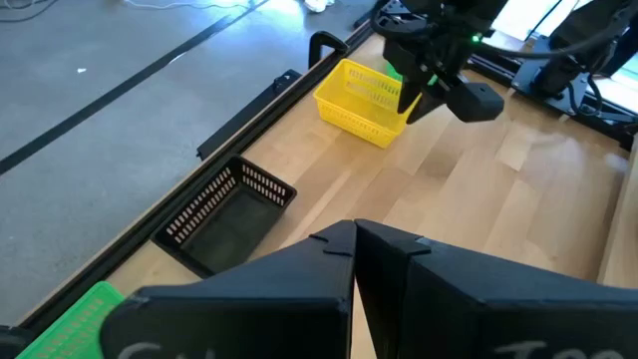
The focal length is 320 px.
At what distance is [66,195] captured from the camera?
4.659 feet

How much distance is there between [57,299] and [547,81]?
852mm

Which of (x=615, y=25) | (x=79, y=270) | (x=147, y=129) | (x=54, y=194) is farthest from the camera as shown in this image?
(x=147, y=129)

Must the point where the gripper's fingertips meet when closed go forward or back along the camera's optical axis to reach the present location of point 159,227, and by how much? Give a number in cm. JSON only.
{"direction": "forward", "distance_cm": 28.4}

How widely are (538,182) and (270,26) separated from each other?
2.20 metres

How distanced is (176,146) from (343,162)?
4.384 feet

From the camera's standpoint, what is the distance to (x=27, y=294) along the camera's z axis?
1.19 metres

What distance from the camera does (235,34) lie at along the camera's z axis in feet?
7.22

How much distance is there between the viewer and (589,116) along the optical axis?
2.005ft

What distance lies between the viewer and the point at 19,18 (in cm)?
204.7

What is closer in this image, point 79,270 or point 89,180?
point 79,270

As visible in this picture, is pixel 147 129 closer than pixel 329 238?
No

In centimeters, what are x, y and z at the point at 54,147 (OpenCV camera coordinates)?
(-130.1, -17.3, 155.3)

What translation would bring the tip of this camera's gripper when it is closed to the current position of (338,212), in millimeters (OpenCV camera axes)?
(15, 27, 377)

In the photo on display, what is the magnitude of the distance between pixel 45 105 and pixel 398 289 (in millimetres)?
2239

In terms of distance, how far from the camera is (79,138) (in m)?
1.60

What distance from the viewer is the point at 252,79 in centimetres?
195.8

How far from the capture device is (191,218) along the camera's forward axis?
43.8 cm

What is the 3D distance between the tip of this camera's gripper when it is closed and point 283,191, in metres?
0.35

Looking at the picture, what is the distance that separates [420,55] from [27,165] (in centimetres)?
186.0

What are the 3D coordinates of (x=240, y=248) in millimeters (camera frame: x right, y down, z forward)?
(-111, 91, 444)

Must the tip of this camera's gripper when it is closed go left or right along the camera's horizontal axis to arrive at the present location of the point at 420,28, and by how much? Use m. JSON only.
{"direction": "right", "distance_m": 0.102}

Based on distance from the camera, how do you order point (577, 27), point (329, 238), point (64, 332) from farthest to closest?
point (577, 27)
point (64, 332)
point (329, 238)

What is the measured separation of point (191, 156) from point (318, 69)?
1149mm

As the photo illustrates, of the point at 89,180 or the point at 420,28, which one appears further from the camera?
the point at 89,180

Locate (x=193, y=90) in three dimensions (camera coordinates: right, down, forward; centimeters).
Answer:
(-74.0, -53.5, 186.2)

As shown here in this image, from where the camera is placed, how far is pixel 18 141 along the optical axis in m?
1.55
